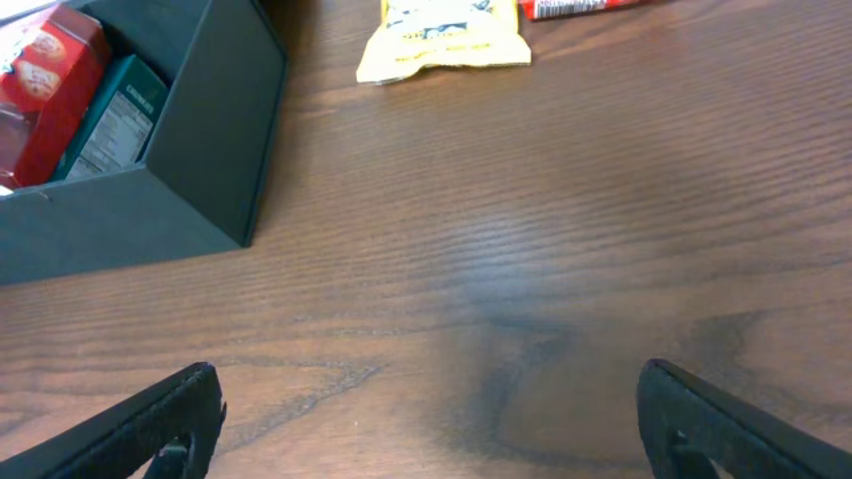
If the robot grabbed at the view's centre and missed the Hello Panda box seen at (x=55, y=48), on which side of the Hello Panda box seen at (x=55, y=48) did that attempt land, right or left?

right

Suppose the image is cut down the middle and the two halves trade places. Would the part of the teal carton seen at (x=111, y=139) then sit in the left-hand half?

no

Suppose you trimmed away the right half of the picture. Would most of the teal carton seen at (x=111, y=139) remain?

yes

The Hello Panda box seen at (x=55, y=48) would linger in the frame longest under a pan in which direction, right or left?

left

